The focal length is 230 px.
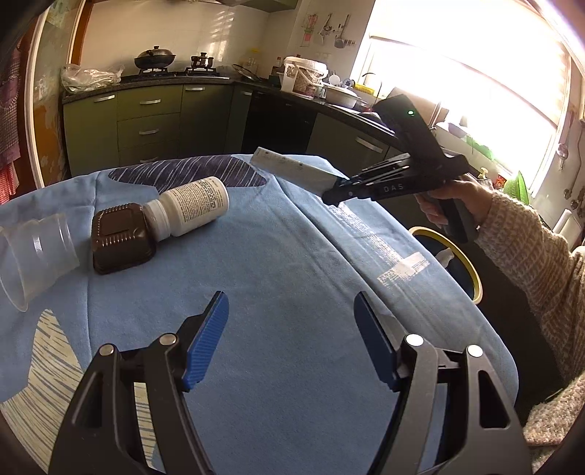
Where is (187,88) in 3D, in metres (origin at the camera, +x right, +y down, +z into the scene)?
(-0.708, -1.029, 1.163)

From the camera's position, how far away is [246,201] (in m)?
0.280

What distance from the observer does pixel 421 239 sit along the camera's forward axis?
1.565ft

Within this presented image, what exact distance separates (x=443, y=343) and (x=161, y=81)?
5.676 ft

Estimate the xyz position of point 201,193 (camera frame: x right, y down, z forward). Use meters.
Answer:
(-0.086, -0.044, 0.202)

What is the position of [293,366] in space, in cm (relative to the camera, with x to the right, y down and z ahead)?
(0.2, 9.3, 14.5)

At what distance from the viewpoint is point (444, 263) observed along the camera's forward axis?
0.462 meters

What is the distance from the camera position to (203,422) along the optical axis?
0.098 m

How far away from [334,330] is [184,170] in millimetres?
266

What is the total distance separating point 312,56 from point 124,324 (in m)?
1.996

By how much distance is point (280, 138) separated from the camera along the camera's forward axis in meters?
1.169

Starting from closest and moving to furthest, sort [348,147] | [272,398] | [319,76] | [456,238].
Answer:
[272,398] → [456,238] → [348,147] → [319,76]

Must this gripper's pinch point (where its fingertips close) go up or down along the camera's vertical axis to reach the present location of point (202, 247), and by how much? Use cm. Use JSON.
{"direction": "up", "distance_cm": 2.7}

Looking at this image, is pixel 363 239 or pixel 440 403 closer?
pixel 440 403

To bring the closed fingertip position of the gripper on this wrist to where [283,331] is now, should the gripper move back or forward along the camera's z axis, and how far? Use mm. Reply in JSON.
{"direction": "forward", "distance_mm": 35}

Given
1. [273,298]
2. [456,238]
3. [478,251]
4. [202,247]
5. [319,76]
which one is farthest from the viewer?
[319,76]

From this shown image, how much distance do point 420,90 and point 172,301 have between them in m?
1.589

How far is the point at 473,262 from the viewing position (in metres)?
0.596

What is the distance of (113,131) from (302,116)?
122.2cm

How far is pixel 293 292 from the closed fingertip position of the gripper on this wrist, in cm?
6.7

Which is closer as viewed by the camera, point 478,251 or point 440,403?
point 440,403

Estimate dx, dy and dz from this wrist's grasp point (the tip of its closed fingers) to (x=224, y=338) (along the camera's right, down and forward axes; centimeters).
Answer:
(-4.8, 3.7, 1.8)

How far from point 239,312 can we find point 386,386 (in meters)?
0.136

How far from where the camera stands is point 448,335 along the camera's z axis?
193 millimetres

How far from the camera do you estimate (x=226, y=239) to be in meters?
0.224

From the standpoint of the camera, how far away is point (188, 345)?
0.232 ft

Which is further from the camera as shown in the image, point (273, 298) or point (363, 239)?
point (363, 239)
